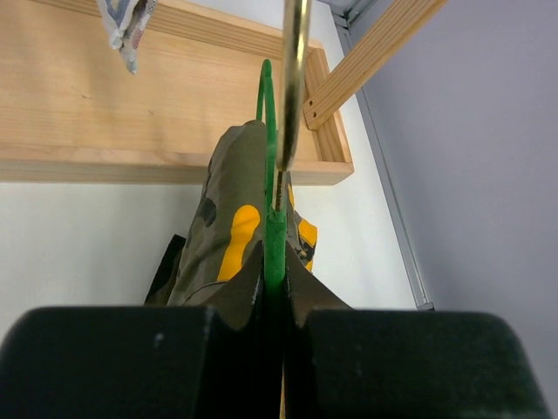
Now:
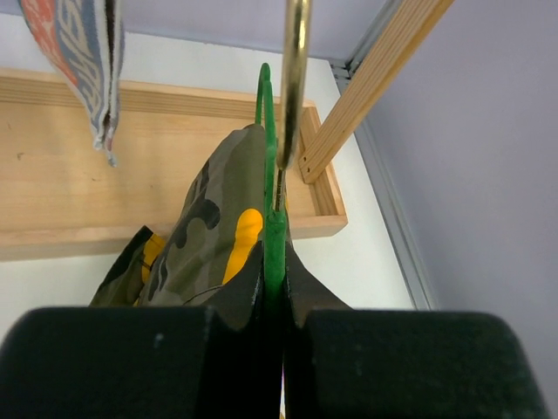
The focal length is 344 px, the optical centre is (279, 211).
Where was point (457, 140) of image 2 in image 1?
[457, 101]
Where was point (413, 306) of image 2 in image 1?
[402, 259]
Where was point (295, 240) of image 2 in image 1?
[298, 186]
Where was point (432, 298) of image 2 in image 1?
[418, 253]
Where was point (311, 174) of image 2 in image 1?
[317, 119]
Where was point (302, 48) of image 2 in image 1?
moved
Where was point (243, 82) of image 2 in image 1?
[245, 13]
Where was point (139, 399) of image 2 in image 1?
on the gripper
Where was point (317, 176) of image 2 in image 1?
[323, 122]
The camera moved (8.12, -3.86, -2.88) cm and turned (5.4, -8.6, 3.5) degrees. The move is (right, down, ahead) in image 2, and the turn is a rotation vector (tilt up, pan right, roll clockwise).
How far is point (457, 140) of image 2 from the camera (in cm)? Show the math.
In image 1: (457, 101)
Lens distortion: small
With the camera's turn undone = (457, 101) rotated by (-5.4, 8.6, -3.5) degrees = (515, 114)
Parallax in x = 515 - 457 = 58 px
Pixels from centre = 515 - 279 = 236 px
Depth = (focal length × move right - pixels from centre × move ahead) / parallax = (344 × 8.12 - 236 × (-2.88)) / 58 = (2793.28 - (-679.68)) / 58 = 3472.96 / 58 = 59.9 cm
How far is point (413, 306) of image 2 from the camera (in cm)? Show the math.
In image 1: (402, 259)
Lens distortion: small
With the camera's turn undone = (402, 259) rotated by (-5.4, 8.6, -3.5) degrees = (471, 287)
Parallax in x = 471 - 413 = 58 px
Pixels from centre = 471 - 279 = 192 px
Depth = (focal length × move right - pixels from centre × move ahead) / parallax = (344 × 8.12 - 192 × (-2.88)) / 58 = (2793.28 - (-552.96)) / 58 = 3346.24 / 58 = 57.7 cm
